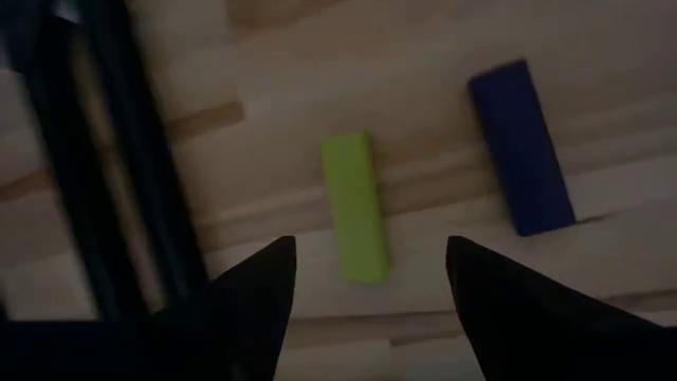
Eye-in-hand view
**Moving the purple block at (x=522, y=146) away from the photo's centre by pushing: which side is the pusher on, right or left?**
left

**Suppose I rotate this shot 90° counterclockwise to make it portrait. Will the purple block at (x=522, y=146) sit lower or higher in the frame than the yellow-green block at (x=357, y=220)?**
higher

